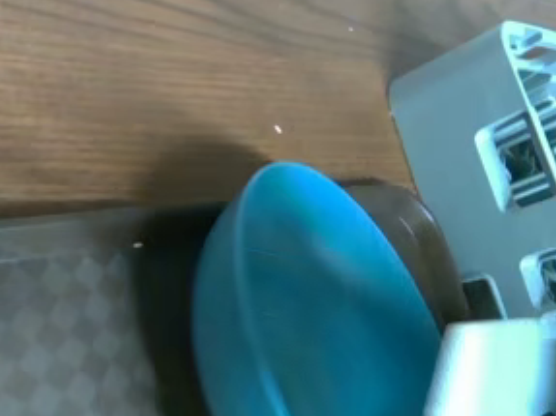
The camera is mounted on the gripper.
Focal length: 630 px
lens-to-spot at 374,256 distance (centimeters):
36.7
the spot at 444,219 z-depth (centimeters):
48.8
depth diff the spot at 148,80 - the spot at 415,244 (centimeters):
-10.1
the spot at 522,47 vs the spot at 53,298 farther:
spot at 522,47
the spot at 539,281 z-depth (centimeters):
44.8
